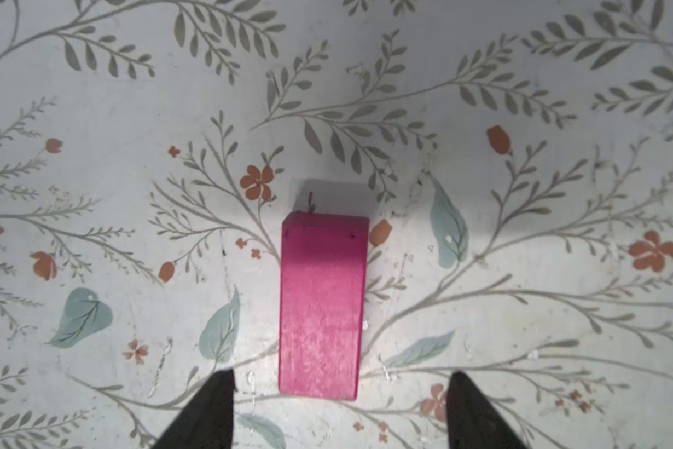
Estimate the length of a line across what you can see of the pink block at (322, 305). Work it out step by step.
Actual size: about 2.8 cm
Edges: (281, 303), (362, 308)
Size in pixels = sqrt((362 - 281)^2 + (308 - 303)^2) = 81 px
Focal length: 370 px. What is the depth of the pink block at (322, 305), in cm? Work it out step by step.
Distance = focal length * actual size / size in pixels = 370 * 2.8 / 81 = 12.8 cm
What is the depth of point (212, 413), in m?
0.081
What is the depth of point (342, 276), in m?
0.122
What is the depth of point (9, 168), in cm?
14.4
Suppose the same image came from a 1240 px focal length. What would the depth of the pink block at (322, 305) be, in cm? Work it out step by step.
Distance = focal length * actual size / size in pixels = 1240 * 2.8 / 81 = 42.9 cm
